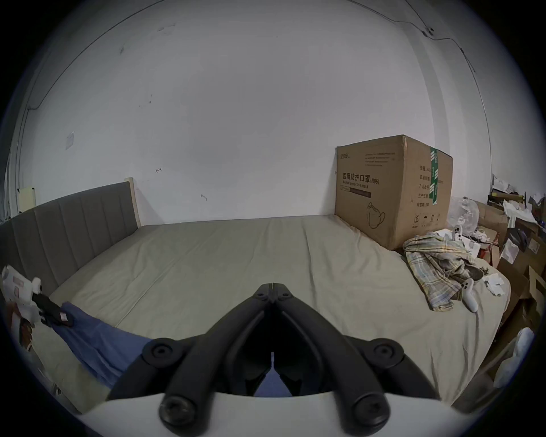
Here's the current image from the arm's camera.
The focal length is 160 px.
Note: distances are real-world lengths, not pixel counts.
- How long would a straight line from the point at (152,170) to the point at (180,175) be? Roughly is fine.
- 24 cm.
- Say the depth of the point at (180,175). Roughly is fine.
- 95 cm.
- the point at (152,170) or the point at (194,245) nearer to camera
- The point at (194,245).
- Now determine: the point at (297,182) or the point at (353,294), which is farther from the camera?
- The point at (297,182).
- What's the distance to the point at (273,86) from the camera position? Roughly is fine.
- 84 cm.
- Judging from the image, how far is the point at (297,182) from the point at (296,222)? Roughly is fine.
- 29 cm.
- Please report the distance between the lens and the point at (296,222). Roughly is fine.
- 96 cm.
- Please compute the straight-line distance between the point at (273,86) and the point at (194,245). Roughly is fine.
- 107 cm.
